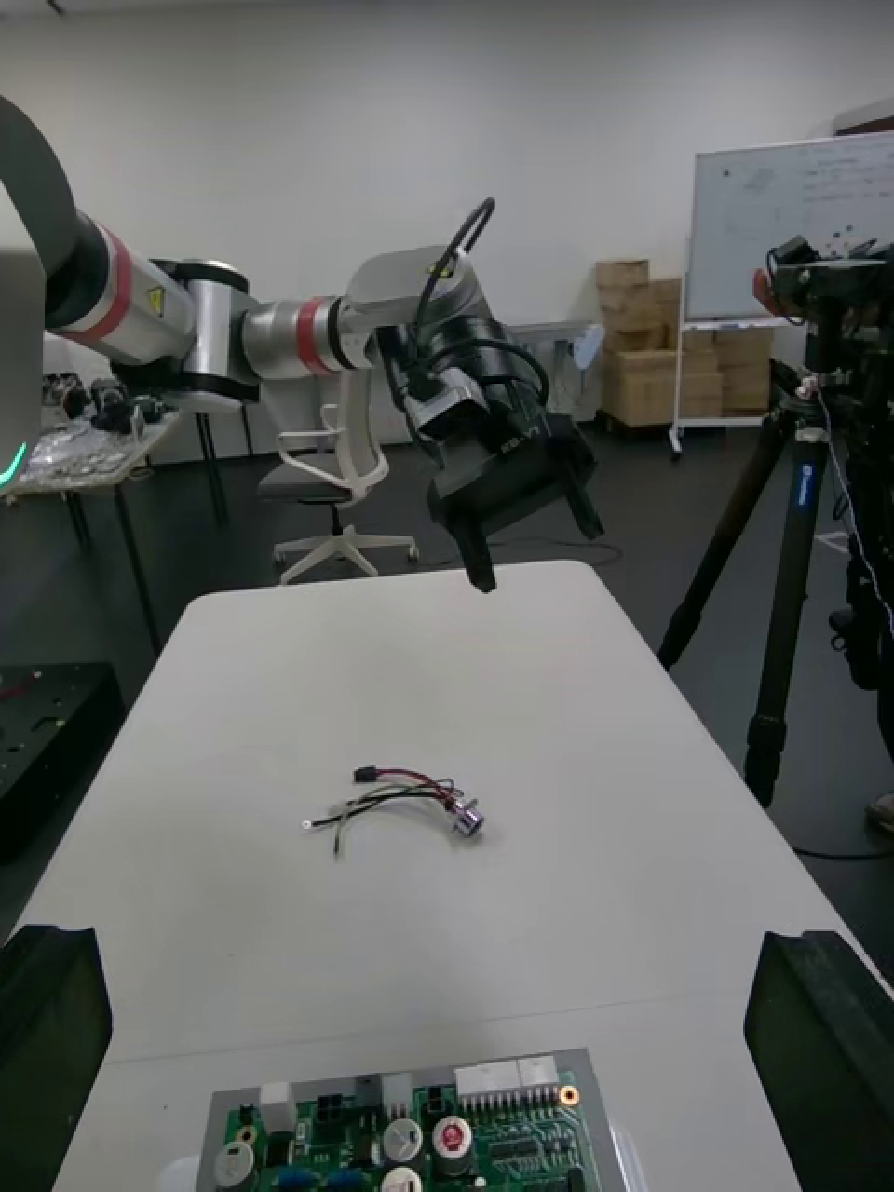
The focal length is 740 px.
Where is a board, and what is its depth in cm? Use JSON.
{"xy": [412, 1127], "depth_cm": 33.1}
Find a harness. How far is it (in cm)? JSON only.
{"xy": [466, 816], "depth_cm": 73.9}
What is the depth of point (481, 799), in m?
0.78
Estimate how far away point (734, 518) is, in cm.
124.7
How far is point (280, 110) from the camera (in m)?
4.29
